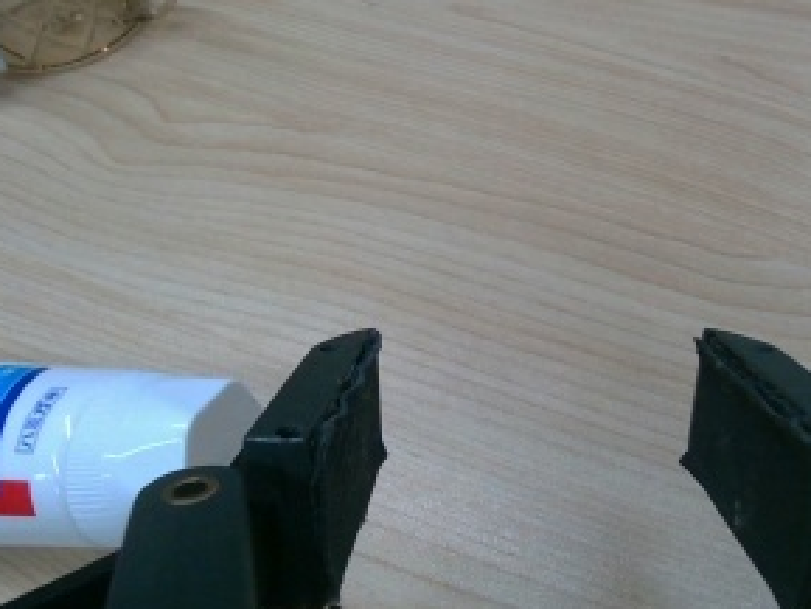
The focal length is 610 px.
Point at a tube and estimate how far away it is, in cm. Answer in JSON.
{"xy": [32, 444], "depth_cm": 12.1}
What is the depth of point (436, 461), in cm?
15.5
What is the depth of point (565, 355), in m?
0.17
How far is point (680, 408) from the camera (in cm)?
16.0
